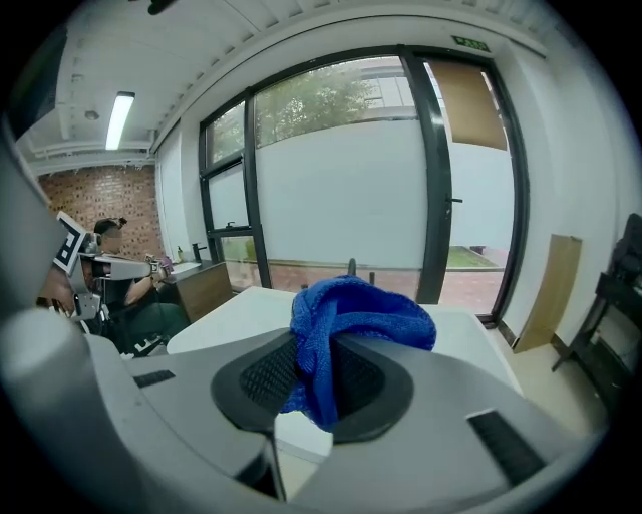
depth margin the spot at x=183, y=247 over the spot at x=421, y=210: 0.48 m
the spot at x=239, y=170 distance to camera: 1.25 m
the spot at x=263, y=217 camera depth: 1.32 m
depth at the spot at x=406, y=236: 0.99 m
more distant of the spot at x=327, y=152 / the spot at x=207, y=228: The spot at x=207, y=228
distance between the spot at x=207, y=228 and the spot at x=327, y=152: 1.56 m
